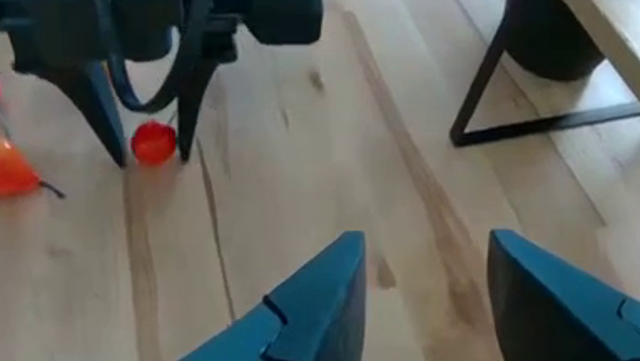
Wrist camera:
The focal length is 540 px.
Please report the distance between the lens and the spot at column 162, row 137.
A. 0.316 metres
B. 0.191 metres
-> A
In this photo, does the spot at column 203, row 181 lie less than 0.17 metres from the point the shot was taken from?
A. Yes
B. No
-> B
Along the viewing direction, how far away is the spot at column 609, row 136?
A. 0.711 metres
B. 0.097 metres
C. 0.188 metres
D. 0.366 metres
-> D
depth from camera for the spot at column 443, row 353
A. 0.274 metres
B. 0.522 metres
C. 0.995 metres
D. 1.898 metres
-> A
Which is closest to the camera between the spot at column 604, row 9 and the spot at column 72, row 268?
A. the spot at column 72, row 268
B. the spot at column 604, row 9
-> B
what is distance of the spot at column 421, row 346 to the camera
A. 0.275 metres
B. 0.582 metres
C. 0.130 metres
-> A
